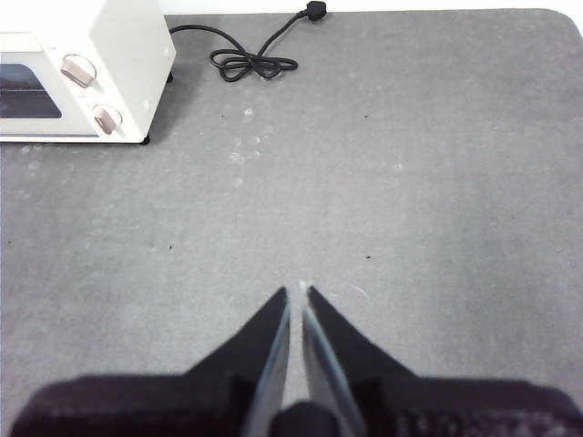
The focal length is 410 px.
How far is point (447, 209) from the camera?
52.4 centimetres

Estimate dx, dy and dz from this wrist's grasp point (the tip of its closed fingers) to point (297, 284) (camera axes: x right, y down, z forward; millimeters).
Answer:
(-1, 53, 346)

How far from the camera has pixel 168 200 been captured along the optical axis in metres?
0.553

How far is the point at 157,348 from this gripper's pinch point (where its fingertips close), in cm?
36.7

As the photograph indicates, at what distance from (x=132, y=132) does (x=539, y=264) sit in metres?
0.540

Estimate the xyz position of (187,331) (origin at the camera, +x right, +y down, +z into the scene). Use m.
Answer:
(-0.123, 0.127, 0.455)

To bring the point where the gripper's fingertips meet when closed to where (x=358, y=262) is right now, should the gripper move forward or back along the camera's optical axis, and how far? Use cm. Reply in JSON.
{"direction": "forward", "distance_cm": 35.8}

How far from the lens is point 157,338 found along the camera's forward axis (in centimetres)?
45.3

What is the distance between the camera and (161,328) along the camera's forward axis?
458 millimetres

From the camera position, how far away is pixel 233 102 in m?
0.654

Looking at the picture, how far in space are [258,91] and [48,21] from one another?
0.305 metres

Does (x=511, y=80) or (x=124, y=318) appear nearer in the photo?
(x=124, y=318)

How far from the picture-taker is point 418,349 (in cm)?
43.3

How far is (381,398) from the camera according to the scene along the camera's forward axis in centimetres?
5.5

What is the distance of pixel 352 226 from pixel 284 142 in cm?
17.2

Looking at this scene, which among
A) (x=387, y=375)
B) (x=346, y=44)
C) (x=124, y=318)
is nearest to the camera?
(x=387, y=375)

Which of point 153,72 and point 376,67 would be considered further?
point 376,67

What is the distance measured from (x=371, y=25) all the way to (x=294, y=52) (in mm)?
155

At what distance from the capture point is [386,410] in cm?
5.2

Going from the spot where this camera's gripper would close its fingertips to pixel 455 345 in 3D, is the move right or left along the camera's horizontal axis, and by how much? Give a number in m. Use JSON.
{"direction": "right", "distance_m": 0.164}

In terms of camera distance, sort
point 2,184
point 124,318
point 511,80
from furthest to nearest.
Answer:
point 511,80 > point 2,184 > point 124,318

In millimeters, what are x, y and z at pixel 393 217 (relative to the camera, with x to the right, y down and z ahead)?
(121, 0, 523)

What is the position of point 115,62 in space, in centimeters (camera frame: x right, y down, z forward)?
(-22.0, -18.6, 49.5)

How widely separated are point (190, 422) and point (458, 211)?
0.518 metres

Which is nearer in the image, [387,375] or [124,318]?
[387,375]

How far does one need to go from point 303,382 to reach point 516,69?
0.585 m

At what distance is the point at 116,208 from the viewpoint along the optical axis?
549 mm
